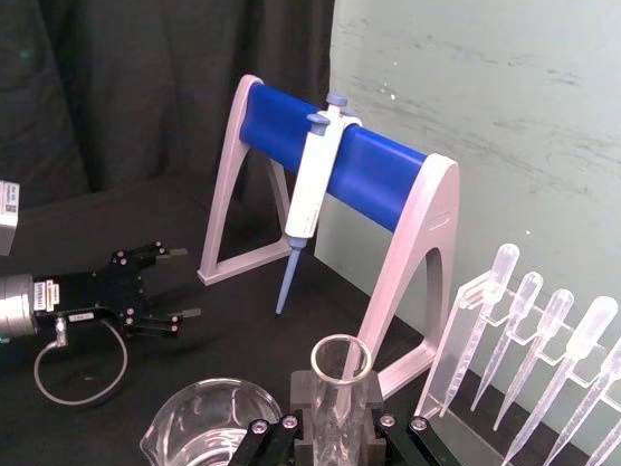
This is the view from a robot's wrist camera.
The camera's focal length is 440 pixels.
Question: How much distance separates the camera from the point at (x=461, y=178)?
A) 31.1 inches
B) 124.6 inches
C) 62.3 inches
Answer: A) 31.1 inches

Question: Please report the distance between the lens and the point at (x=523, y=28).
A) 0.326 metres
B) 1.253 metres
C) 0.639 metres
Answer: C) 0.639 metres

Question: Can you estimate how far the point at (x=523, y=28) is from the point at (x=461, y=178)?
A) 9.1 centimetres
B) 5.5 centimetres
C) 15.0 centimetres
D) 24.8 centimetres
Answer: D) 24.8 centimetres

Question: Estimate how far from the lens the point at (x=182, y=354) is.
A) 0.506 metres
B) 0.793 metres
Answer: A) 0.506 metres

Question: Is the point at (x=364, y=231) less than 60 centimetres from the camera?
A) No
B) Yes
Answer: A) No

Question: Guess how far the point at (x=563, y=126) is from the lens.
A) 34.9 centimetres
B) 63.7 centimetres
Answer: B) 63.7 centimetres

